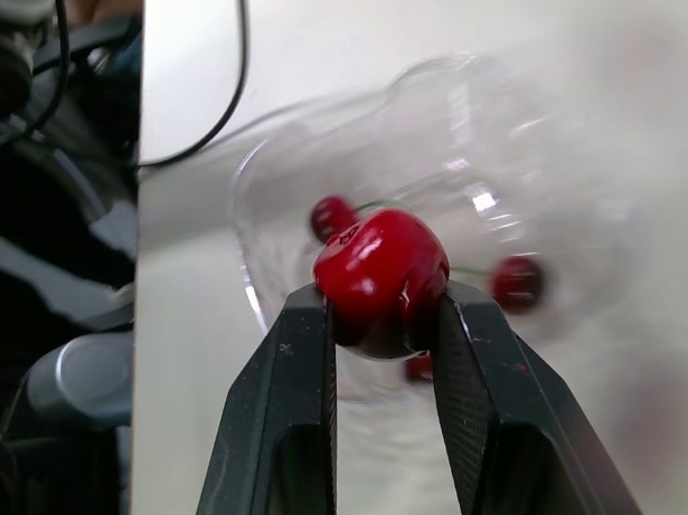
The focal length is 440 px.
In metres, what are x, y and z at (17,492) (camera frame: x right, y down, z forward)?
(-0.248, 0.178, 0.326)

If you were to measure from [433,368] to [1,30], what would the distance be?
332mm

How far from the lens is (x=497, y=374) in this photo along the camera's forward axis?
0.06m

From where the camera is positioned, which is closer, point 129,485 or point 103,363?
point 129,485

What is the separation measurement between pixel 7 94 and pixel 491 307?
1.123 ft

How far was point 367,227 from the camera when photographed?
0.09 metres

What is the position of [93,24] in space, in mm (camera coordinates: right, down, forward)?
(-493, -459, 843)

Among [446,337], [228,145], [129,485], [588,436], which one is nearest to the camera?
[588,436]

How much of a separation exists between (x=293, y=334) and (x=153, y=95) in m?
0.42

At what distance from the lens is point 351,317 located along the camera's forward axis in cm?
8.3

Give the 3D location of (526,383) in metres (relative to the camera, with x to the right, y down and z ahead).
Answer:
(0.026, 0.018, 0.062)

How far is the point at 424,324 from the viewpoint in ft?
0.28

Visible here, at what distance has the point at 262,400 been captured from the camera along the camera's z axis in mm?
62

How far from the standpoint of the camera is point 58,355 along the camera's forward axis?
41.4cm

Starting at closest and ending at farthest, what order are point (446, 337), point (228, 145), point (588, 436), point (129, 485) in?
point (588, 436), point (446, 337), point (129, 485), point (228, 145)

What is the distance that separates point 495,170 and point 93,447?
418mm

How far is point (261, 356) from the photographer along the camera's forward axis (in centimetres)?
6.9

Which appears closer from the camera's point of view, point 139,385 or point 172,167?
point 139,385

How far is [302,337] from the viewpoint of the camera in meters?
0.07

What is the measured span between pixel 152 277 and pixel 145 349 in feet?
0.17

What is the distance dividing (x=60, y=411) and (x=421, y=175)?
38.2 centimetres

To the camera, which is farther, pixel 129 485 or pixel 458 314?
pixel 129 485

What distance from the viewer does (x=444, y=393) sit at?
7.9cm
